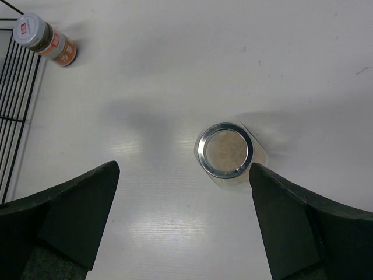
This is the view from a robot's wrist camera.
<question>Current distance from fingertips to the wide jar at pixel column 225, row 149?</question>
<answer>~13.6 centimeters.</answer>
